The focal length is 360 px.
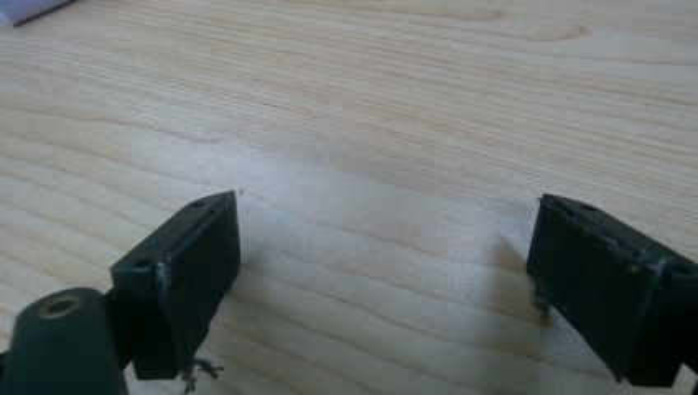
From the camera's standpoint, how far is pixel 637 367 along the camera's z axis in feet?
0.199

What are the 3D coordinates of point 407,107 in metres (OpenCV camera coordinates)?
(0.021, -0.032, 0.128)

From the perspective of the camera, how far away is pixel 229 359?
0.090 metres

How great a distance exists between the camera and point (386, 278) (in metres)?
0.099

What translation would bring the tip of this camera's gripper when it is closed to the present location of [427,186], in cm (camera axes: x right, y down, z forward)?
(1.6, -1.0, 0.0)

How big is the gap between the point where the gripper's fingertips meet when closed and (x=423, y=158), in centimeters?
2.5

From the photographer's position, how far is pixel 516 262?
0.101m

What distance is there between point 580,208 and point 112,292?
0.305 ft

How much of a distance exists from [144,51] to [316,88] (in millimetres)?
73

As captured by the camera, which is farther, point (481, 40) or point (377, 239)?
point (481, 40)

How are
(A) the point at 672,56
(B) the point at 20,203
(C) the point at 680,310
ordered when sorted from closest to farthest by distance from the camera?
(C) the point at 680,310 → (B) the point at 20,203 → (A) the point at 672,56

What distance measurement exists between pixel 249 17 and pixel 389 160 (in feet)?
0.302

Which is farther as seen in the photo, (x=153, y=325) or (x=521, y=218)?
(x=521, y=218)

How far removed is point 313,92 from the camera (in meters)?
0.132

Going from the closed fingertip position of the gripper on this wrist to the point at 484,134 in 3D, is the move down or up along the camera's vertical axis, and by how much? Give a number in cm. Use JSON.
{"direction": "up", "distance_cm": 2.8}

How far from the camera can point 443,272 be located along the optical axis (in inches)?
3.92

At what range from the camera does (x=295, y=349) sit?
90 millimetres

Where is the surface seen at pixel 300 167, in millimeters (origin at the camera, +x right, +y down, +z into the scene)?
(-16, -10, 116)

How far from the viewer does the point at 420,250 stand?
0.337ft

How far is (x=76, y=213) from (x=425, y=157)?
0.111m

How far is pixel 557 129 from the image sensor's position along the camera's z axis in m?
0.123

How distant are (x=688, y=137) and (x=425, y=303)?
111 millimetres

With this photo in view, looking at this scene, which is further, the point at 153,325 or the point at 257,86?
the point at 257,86

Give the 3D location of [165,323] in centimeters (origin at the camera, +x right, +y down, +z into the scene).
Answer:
(-3.1, 2.1, 6.0)

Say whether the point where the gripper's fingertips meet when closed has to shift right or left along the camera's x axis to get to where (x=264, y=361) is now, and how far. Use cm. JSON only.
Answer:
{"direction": "left", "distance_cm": 3.0}

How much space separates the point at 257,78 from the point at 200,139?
0.033 metres

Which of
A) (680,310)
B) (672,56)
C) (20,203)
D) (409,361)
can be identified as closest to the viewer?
(680,310)
